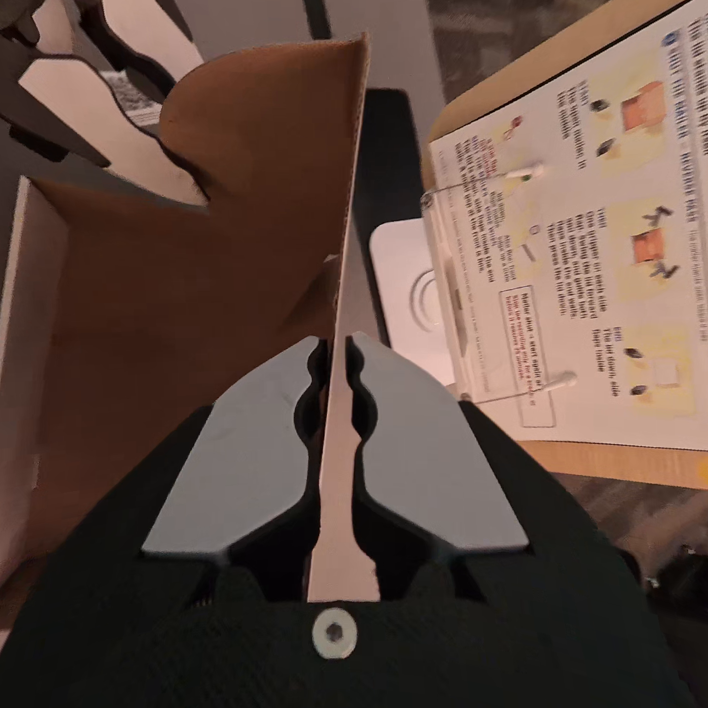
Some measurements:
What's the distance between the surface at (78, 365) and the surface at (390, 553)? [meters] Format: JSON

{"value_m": 0.374}

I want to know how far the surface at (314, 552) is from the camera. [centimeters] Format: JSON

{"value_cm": 45.2}

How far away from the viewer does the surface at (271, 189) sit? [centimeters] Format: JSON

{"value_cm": 20.4}

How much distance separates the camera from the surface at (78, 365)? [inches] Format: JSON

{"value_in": 13.4}

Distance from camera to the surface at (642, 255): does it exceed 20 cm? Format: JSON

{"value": true}

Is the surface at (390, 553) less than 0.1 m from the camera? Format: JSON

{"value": true}

